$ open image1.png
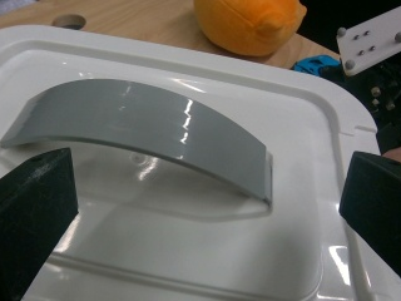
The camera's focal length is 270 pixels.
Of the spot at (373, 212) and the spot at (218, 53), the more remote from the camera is the spot at (218, 53).
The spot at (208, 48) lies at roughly 39.9 centimeters from the camera.
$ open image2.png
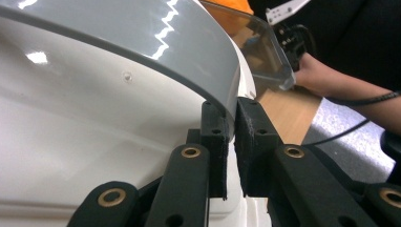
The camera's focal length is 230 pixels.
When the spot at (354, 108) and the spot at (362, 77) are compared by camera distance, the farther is the spot at (362, 77).
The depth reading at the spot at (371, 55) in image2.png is 113.4 centimeters.
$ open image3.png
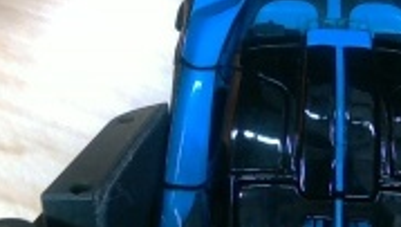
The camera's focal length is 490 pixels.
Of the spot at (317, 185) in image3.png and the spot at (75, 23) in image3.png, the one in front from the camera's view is the spot at (317, 185) in image3.png.
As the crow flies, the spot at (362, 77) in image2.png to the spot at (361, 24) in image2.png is 28.3 centimeters.
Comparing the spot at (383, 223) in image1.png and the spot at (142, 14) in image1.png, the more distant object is the spot at (142, 14) in image1.png.
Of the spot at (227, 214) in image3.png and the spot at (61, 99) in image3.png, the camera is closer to the spot at (227, 214) in image3.png.
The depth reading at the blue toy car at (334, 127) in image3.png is 7.0 centimeters.
